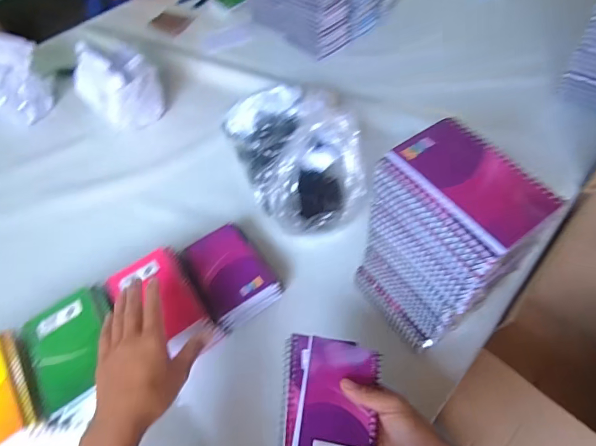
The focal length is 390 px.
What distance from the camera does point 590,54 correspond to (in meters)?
0.659

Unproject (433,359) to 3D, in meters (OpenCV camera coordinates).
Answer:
(0.174, 0.173, 0.499)

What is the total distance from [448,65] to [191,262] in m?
0.820

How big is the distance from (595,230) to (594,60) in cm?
32.0

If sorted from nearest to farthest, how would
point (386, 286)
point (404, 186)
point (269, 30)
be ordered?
point (404, 186) < point (386, 286) < point (269, 30)

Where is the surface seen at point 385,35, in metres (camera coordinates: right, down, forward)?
(0.243, -0.519, 1.027)

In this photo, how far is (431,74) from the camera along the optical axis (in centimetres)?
98.6

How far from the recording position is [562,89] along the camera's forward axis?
2.394 ft

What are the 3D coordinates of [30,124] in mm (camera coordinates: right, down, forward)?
(-571, -213, 846)

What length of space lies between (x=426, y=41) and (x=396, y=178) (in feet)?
2.730

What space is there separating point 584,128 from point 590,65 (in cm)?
11.9

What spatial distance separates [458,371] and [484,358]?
0.145 metres

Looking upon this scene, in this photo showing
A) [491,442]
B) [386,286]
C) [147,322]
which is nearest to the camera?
[147,322]

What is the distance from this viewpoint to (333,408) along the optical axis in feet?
1.314

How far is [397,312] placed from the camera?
50.5 cm

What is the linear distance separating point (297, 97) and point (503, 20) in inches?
24.31

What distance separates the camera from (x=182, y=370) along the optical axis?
1.325 feet

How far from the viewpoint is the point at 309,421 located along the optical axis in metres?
0.385

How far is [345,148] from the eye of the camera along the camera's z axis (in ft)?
1.946

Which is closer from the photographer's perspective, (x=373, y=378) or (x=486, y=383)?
(x=373, y=378)

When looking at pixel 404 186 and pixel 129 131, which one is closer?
pixel 404 186

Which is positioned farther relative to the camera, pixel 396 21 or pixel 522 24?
pixel 396 21

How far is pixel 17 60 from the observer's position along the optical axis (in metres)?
0.791
